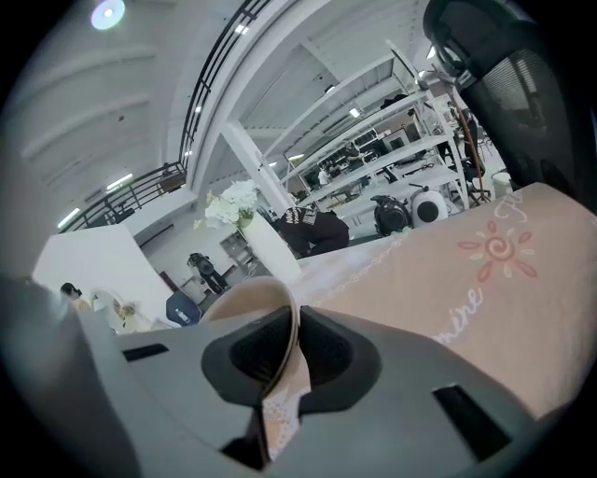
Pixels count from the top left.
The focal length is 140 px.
From where the picture was taken, pixel (292, 213) is about 1.32 m away.
Pixel (292, 213) and pixel (279, 151) sit about 1.24 m from each other.
A straight line from pixel (222, 187) to pixel (398, 221) would be 4.80 m long.
